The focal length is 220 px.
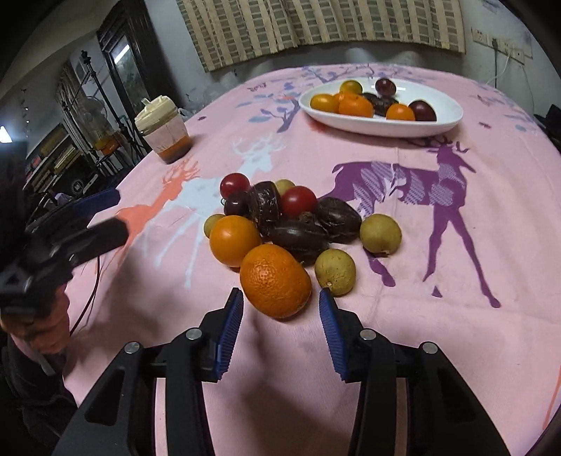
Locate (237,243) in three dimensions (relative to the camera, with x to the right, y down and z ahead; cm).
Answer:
(-2.9, 0.3, 14.0)

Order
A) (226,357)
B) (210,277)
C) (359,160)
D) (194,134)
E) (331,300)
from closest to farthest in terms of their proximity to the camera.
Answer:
1. (226,357)
2. (331,300)
3. (210,277)
4. (359,160)
5. (194,134)

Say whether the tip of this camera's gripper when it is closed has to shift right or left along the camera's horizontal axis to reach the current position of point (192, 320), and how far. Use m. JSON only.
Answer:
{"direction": "left", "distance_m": 0.068}

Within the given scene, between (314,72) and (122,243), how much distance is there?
0.646 m

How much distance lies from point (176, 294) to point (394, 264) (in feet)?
0.557

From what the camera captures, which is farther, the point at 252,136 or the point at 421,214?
the point at 252,136

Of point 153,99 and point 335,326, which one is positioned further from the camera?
point 153,99

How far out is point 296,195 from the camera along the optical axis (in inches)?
6.23

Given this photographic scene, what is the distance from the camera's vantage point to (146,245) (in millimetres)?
215

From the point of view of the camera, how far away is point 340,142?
0.754 feet

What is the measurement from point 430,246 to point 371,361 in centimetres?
10.8

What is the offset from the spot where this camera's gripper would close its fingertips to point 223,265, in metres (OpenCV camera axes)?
(-0.048, -0.016, 0.039)

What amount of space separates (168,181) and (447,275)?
0.354 m

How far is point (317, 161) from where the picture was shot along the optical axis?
0.710 ft

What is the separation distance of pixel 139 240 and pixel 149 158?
0.273 meters

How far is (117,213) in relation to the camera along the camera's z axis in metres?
0.294

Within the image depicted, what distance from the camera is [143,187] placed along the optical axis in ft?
1.038

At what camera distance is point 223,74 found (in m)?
1.042

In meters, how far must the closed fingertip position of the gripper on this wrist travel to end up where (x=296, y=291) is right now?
0.025

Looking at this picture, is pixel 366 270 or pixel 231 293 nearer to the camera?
pixel 231 293

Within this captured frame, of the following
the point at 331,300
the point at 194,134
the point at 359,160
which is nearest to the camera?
the point at 331,300

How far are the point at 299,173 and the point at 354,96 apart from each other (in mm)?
133

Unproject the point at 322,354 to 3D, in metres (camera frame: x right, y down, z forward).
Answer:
(0.023, 0.065, 0.108)

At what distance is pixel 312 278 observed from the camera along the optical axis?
14.0 cm

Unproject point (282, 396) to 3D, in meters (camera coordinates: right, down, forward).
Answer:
(0.000, 0.088, 0.098)

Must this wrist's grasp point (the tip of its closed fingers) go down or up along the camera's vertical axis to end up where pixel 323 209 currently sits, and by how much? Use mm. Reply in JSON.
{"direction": "up", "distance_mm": 57}

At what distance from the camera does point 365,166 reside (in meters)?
0.192
